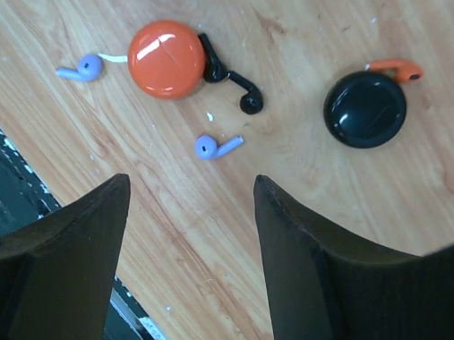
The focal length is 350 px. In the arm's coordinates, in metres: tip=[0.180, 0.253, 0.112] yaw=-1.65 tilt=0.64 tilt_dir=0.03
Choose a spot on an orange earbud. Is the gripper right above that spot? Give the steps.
Orange earbud: pixel (404, 72)
Where the gripper would land: (207, 138)
Error right in the image: about 0.121 m
Error up in the image: about 0.046 m
Image right, in the arm's axes = (cos(yaw), sin(yaw)) = (cos(-1.65), sin(-1.65)) = (-0.079, -0.997)
Image up, in the arm's axes = (-sin(yaw), cos(yaw)) = (0.997, -0.079)
Move = error right * image right + error up * image up = 0.121 * (-0.079, -0.997) + 0.046 * (0.997, -0.079) = (0.036, -0.124) m
Target = tip + move = (0.180, 0.253) + (0.036, -0.124) = (0.216, 0.129) m
Length of the move = sqrt(0.036^2 + (-0.124)^2) = 0.129 m
Lined up (within 0.02 m)? 0.129 >= 0.02, so no
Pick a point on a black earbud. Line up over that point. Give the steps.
Black earbud: pixel (215, 73)
Where the gripper would land: (207, 138)
Error right in the image: about 0.006 m
Error up in the image: about 0.044 m
Image right, in the arm's axes = (cos(yaw), sin(yaw)) = (cos(-1.65), sin(-1.65)) = (-0.079, -0.997)
Image up, in the arm's axes = (-sin(yaw), cos(yaw)) = (0.997, -0.079)
Move = error right * image right + error up * image up = 0.006 * (-0.079, -0.997) + 0.044 * (0.997, -0.079) = (0.043, -0.009) m
Target = tip + move = (0.180, 0.253) + (0.043, -0.009) = (0.223, 0.244) m
Length of the move = sqrt(0.043^2 + (-0.009)^2) = 0.044 m
Lined up before the move (within 0.02 m)? 0.044 >= 0.02, so no
